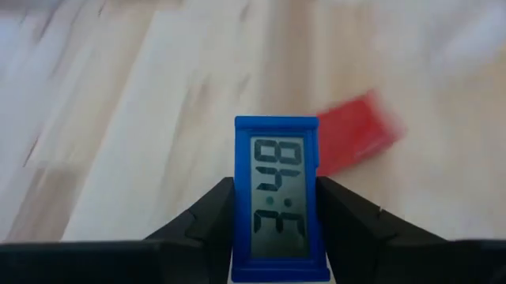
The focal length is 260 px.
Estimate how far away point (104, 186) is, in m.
0.140
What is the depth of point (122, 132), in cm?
15.4
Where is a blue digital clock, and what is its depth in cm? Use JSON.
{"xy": [278, 243], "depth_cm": 9.3}
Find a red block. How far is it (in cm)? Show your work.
Position in the image: (357, 132)
Endpoints: (336, 106), (362, 159)
Size in the image = √((362 − 336)² + (159 − 106)²) = 59 px
Real size ≈ 3.3 cm
Depth = focal length × real size ÷ size in the image = 260 × 3.3 ÷ 59 = 14.5 cm
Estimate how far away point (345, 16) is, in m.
0.202
